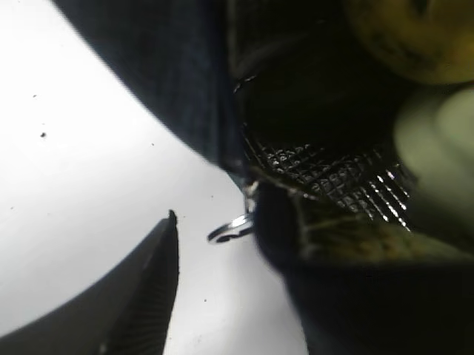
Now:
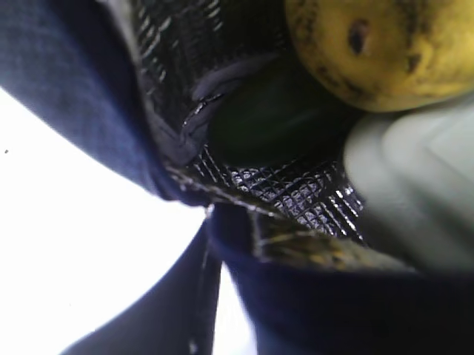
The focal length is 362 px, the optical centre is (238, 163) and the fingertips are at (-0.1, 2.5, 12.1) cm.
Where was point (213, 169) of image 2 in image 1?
[249, 150]
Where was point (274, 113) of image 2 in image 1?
[315, 91]
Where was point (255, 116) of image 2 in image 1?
[295, 95]
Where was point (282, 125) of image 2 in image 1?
[324, 103]
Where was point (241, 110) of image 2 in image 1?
[280, 89]
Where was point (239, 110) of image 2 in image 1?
[278, 89]
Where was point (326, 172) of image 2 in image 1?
[367, 156]
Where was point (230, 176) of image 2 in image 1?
[266, 158]
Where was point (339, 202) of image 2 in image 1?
[380, 187]
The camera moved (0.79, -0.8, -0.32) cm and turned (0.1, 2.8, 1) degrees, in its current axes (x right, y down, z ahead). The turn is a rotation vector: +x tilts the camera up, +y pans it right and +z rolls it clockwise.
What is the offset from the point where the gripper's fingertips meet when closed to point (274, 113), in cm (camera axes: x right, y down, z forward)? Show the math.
In image 1: (315, 91)
Lens distortion: small
Corrected for the turn = (315, 91) rotated by (-0.1, -2.8, -1) degrees = (295, 91)
Parallax in y = 91 - 113 = -22 px
Pixels from centre = 91 - 163 = -72 px
Depth = (focal length * move down - pixels from centre * move ahead) / parallax = (362 * (-0.8) - (-72) * (-0.32)) / (-22) = (-289.6 - 23.04) / (-22) = -312.64 / (-22) = 14.2 cm
Right of the camera = (x - centre x) * depth / focal length = (274 - 238) * 14.2 / 362 = 1.4 cm
Down from the camera = (y - centre y) * depth / focal length = (113 - 163) * 14.2 / 362 = -2.0 cm
Offset = (right, down, depth) - fingertips = (1.4, -2.0, 14.2) - (-0.1, 2.5, 12.1) = (1.5, -4.5, 2.1) cm
Would the fingertips close on that exact spot? no
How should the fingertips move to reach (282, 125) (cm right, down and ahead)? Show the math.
In image 1: (324, 103)
Lens distortion: small
Corrected for the turn = (324, 103) rotated by (-0.1, -2.8, -1) degrees = (304, 103)
Parallax in x = 304 - 282 = 22 px
Pixels from centre = 304 - 238 = 66 px
Depth = (focal length * move right - pixels from centre * move ahead) / parallax = (362 * 0.79 - 66 * (-0.32)) / 22 = (285.98 - (-21.12)) / 22 = 307.1 / 22 = 14.0 cm
Right of the camera = (x - centre x) * depth / focal length = (282 - 238) * 14.0 / 362 = 1.7 cm
Down from the camera = (y - centre y) * depth / focal length = (125 - 163) * 14.0 / 362 = -1.5 cm
Offset = (right, down, depth) - fingertips = (1.7, -1.5, 14.0) - (-0.1, 2.5, 12.1) = (1.8, -4.0, 1.9) cm
Would the fingertips close on that exact spot? no
